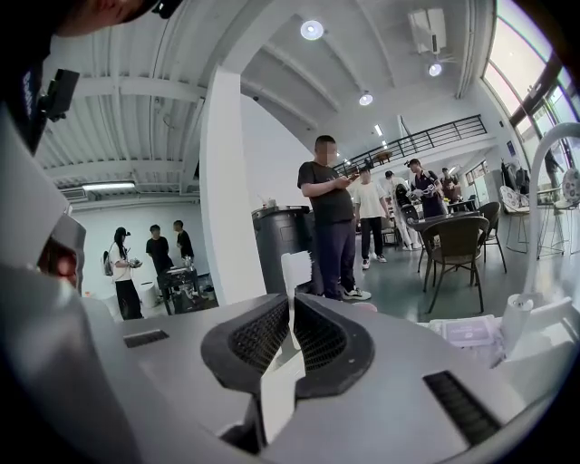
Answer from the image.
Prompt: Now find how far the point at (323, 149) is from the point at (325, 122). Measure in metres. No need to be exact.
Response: Straight line: 6.2 metres.

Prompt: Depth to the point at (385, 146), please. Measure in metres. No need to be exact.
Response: It's 4.3 metres away.

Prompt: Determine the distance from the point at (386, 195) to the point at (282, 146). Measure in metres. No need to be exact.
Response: Best guess: 2.2 metres.

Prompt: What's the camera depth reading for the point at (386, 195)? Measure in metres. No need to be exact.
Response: It's 2.3 metres away.

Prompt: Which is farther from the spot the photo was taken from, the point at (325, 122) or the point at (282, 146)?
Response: The point at (325, 122) is the farther one.

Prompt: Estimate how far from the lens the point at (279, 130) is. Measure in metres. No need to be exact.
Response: Depth: 2.3 metres.

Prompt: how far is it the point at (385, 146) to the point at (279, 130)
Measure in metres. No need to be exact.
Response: Roughly 4.6 metres.

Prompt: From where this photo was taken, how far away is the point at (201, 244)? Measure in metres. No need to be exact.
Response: That's 3.3 metres.

